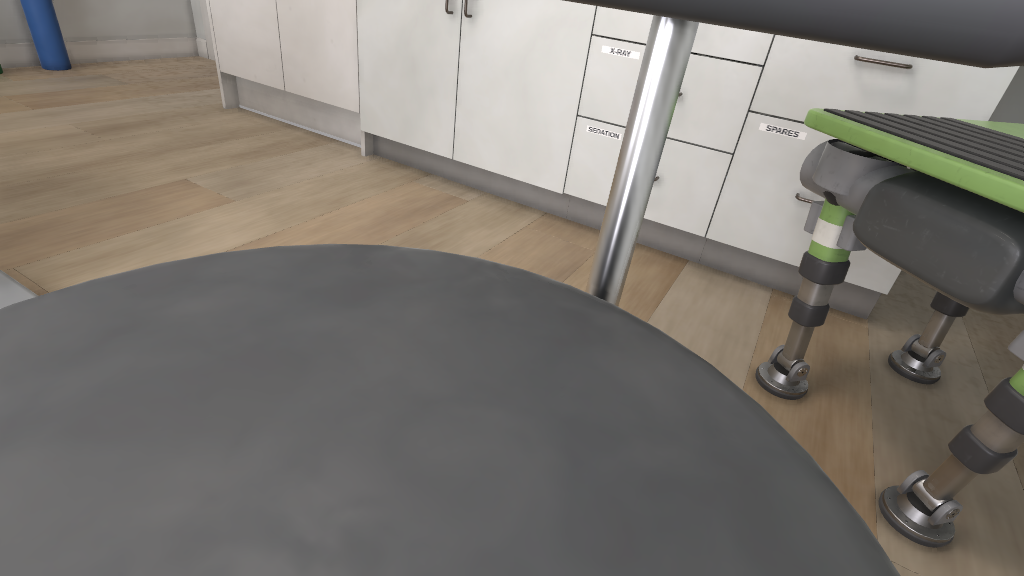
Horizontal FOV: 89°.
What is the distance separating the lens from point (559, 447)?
178 millimetres

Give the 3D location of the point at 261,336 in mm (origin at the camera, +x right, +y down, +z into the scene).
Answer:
(-100, 19, 209)

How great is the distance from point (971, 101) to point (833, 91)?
0.237m

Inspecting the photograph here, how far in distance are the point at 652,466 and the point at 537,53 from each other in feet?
4.666

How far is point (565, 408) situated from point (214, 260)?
0.627 ft

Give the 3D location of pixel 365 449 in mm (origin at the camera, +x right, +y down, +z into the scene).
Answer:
(-46, 51, 165)

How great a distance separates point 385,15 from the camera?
63.48 inches

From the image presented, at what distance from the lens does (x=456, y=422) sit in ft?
0.587

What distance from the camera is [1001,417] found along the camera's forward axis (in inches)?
25.93

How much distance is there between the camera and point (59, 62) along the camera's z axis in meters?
2.408

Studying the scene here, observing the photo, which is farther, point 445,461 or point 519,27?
point 519,27

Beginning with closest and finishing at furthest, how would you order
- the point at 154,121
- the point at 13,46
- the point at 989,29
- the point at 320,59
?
the point at 989,29 < the point at 320,59 < the point at 154,121 < the point at 13,46

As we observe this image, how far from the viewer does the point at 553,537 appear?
0.486 ft

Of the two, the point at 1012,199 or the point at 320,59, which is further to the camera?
the point at 320,59

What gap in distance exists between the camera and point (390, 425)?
174 mm

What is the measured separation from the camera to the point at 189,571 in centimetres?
12.7

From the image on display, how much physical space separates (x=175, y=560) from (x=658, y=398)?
0.165 meters

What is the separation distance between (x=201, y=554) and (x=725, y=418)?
180 millimetres

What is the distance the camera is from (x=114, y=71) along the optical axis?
8.282 ft

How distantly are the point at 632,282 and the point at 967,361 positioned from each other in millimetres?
781

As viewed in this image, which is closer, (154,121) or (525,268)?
(525,268)

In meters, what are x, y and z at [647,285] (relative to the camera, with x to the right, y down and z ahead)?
(0.348, -0.006, 1.347)

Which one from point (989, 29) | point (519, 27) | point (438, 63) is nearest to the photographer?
point (989, 29)
